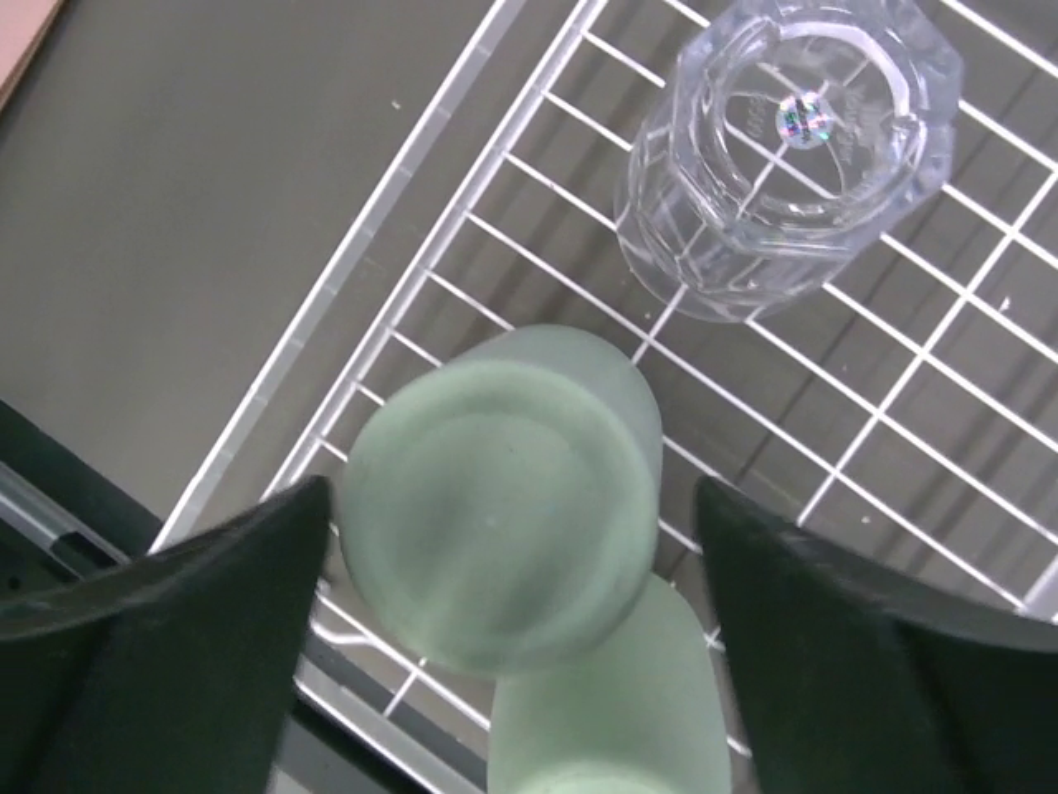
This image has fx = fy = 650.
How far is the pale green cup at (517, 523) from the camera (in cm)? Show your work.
Real span ≈ 5.8 cm
Edge pixels: (448, 364), (574, 652)
Span in the image = √((574 − 448)² + (652 − 364)²) = 314 px
Distance from the camera = focal length × real span / span in the image = 650 × 5.8 / 314 = 12.0 cm
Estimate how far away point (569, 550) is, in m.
0.116
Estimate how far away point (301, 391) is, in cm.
30.2
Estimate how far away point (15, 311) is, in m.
0.314
